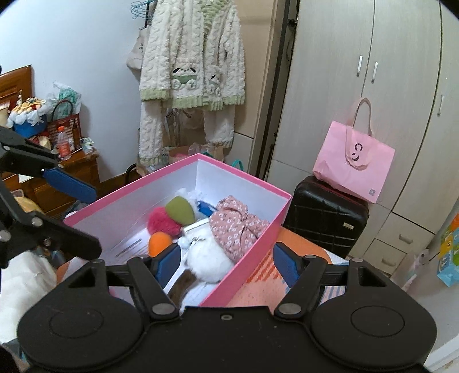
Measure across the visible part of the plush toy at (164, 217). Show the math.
Actual span ≈ 3.8 cm
Edge pixels: (163, 232), (165, 209)
Span in pixels = √((165 - 163)² + (232 - 209)²) = 23 px
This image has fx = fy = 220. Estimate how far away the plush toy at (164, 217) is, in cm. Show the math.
Distance from the camera = focal length × actual span / span in pixels = 220 × 3.8 / 23 = 36.3 cm
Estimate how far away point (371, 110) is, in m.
0.72
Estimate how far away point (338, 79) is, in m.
0.74
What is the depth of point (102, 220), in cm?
28.2
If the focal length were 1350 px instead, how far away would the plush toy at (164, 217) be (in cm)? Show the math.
Distance from the camera = focal length × actual span / span in pixels = 1350 × 3.8 / 23 = 223.0 cm
